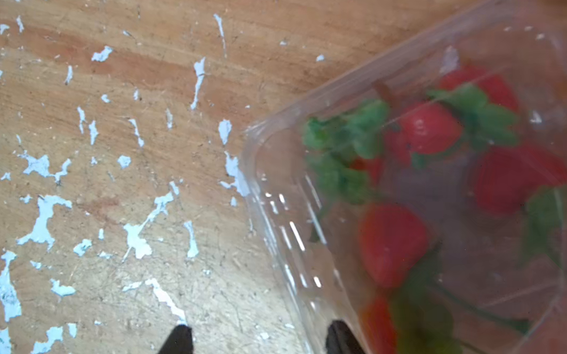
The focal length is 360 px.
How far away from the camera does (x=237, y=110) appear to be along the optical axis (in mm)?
153

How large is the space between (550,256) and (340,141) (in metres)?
0.08

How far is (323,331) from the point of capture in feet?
0.49

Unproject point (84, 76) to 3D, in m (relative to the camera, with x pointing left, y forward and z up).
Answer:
(0.098, 0.167, 0.046)

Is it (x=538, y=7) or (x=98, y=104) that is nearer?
(x=538, y=7)

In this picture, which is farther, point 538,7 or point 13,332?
point 13,332

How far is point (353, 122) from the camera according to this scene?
0.468ft

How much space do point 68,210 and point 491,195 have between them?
0.598ft

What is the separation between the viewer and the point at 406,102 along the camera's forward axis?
13.9 centimetres

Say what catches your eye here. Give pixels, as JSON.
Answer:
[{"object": "filled box", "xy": [452, 237]}]

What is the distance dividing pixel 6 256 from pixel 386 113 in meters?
0.19

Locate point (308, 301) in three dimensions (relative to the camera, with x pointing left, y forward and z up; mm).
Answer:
(-9, 149, -45)

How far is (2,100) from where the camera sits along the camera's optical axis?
176 millimetres

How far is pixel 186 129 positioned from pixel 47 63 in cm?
8.4

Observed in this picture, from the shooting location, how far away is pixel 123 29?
0.531 feet

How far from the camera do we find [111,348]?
6.59 inches

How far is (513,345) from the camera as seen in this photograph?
0.14 metres
